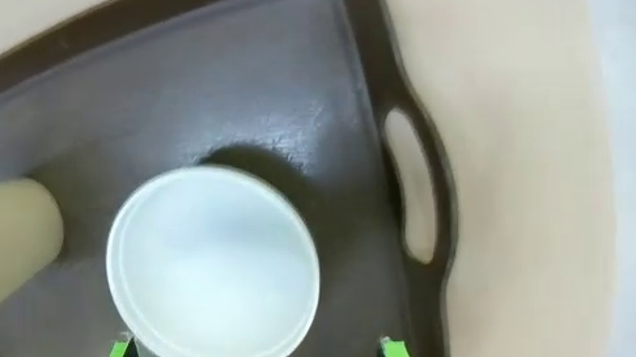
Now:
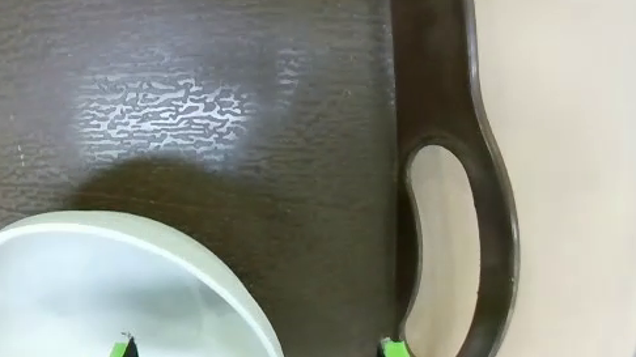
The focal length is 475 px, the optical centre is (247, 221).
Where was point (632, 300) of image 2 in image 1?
[597, 209]
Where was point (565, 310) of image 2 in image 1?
[535, 220]
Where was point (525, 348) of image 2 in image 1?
[509, 253]
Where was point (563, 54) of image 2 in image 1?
[479, 36]
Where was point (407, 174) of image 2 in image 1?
[383, 133]
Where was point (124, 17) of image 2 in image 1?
[204, 65]
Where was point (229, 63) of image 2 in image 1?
[267, 83]
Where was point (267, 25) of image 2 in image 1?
[284, 58]
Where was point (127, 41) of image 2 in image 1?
[207, 78]
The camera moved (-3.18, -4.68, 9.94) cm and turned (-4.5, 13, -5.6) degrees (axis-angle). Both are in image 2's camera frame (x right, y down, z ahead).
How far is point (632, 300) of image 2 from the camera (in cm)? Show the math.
Same point in image 1: (597, 209)
Lens distortion: too large to triangulate
Depth by eye ≈ 17.2 cm
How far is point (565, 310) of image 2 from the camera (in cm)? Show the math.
Same point in image 1: (535, 220)
Lens distortion: too large to triangulate
Depth by eye ≈ 17.6 cm
